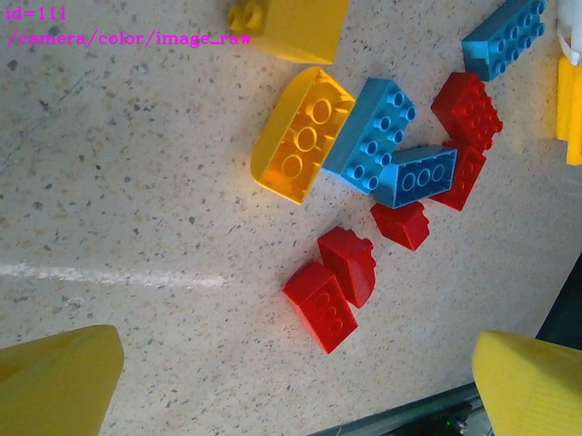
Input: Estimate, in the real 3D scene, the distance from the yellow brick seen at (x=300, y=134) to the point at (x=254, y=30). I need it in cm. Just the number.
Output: 5.5
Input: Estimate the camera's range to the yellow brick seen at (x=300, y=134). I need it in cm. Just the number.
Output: 18.2
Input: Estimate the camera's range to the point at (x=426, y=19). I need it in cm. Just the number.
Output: 22.5
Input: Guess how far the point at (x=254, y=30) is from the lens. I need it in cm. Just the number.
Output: 14.5
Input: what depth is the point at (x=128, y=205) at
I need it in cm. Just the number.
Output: 16.5
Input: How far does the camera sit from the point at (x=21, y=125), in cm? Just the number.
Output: 13.3
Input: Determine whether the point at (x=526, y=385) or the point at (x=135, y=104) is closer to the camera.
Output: point at (x=526, y=385)
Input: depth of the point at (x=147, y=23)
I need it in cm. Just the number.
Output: 14.3
